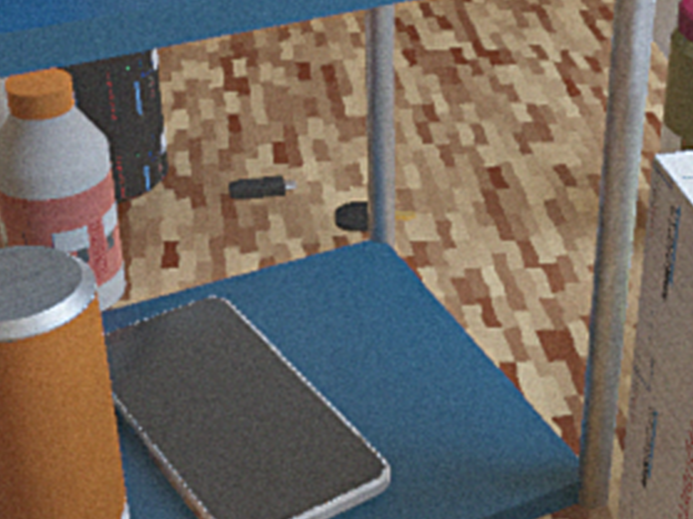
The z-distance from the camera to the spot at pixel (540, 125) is 89.0 cm.
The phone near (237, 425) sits 62.2 cm from the camera.
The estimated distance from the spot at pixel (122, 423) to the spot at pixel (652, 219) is 27.2 cm.
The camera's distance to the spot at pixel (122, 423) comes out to 64.0 cm.
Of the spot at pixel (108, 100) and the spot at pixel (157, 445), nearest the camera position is the spot at pixel (157, 445).
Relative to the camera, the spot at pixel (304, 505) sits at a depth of 58.0 cm.
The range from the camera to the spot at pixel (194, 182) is 84.1 cm.
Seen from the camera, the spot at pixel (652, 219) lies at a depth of 47.8 cm.
